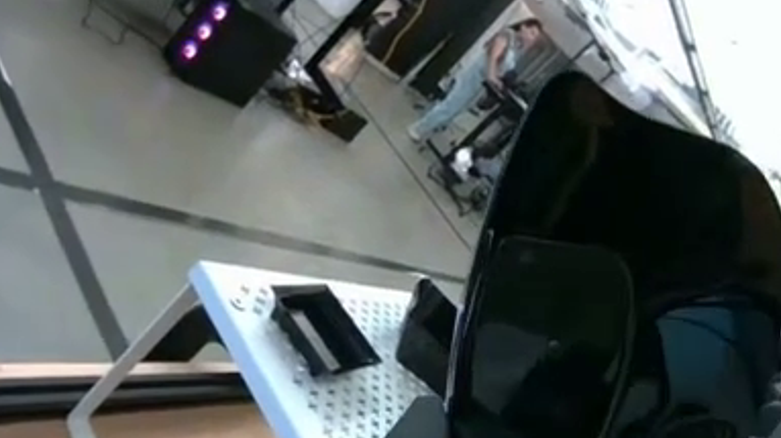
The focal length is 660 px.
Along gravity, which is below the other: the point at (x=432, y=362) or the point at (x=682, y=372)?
point at (x=432, y=362)
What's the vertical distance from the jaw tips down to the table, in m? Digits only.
0.301
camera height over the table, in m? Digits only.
0.347
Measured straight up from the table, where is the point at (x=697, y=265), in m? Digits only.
0.346
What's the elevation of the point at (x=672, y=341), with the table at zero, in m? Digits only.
0.333
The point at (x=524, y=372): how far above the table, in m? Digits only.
0.310
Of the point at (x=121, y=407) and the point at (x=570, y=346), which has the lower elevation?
point at (x=121, y=407)
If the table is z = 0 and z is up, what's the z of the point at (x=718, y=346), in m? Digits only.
0.339
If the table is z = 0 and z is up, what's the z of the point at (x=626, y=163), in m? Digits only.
0.348
